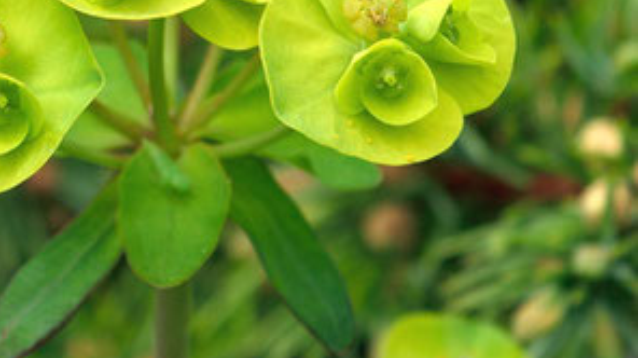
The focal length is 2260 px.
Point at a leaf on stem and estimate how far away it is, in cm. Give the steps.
Location: (292, 253)
Edges: (236, 160), (345, 343)
Apparent span = sqrt((345 - 236)^2 + (343 - 160)^2) = 213 px
Actual span ≈ 1.8 cm
Depth = focal length * actual span / apparent span = 2260 * 1.8 / 213 = 19.1 cm
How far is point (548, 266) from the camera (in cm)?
21.7
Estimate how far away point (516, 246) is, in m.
0.222
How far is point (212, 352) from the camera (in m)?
0.251
